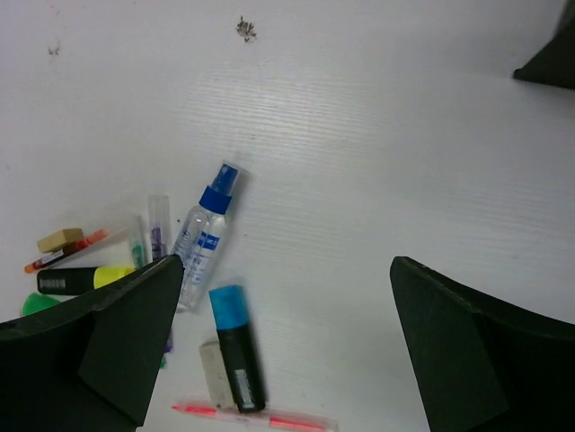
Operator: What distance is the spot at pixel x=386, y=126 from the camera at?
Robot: ~0.265 metres
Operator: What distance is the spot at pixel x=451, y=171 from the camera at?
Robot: ~0.254 metres
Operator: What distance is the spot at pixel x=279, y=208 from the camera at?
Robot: ~0.287 metres
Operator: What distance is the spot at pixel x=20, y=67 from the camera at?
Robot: ~0.350 metres
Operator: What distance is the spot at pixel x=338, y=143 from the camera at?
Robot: ~0.274 metres
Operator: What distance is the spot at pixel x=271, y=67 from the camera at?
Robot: ~0.286 metres
